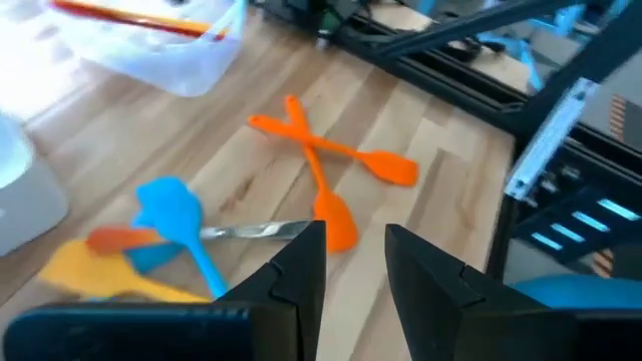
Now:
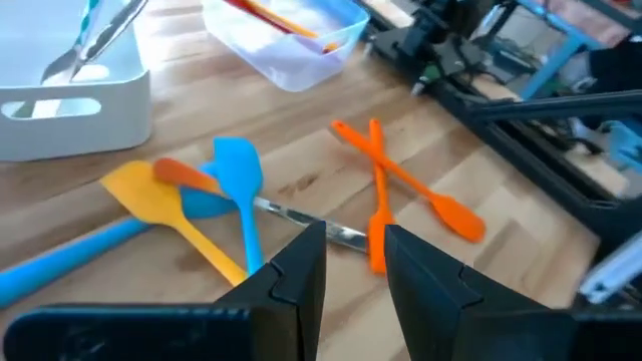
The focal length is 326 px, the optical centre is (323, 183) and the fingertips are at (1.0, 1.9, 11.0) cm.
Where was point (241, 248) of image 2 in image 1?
[203, 284]
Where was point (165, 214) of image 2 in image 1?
[119, 282]
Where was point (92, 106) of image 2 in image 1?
out of view
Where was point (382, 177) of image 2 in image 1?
[313, 157]
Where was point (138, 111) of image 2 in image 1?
[46, 194]
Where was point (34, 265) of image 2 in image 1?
out of view
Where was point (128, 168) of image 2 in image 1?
[63, 254]
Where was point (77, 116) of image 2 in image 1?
out of view
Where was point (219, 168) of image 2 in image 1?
[153, 218]
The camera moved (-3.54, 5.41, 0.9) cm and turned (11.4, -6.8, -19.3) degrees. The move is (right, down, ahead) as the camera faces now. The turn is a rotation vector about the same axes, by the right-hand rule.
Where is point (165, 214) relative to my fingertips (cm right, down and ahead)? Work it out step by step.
Same point in image 1: (119, 282)
Lens distortion: small
Without the rotation = (119, 282) rotated by (-11.4, 6.8, 19.3) degrees = (128, 278)
Disparity in y = 278 − 214 = 64 px
Pixels from centre = 278 − 183 = 95 px
Depth = (focal length × move down − pixels from centre × move ahead) ÷ disparity = (326 × 5.41 − 95 × 0.9) ÷ 64 = (1763.66 − 85.5) ÷ 64 = 1678.16 ÷ 64 = 26.2 cm
Right of the camera ≈ -12.8 cm
Down from the camera ≈ 2.5 cm
From the fingertips = (right, down, depth) − fingertips = (-12.8, 2.5, 26.2) − (1.0, 1.9, 11.0) = (-13.8, 0.6, 15.2) cm
Would closing now pinch that exact spot? no
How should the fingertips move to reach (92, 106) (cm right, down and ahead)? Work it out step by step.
Same point in image 1: out of view, so can't triangulate
Depth by eye ≈ 26.1 cm
Right of the camera ≈ -18.7 cm
Down from the camera ≈ -6.2 cm
From the fingertips = (right, down, depth) − fingertips = (-18.7, -6.2, 26.1) − (1.0, 1.9, 11.0) = (-19.7, -8.1, 15.1) cm
Would closing now pinch that exact spot? no
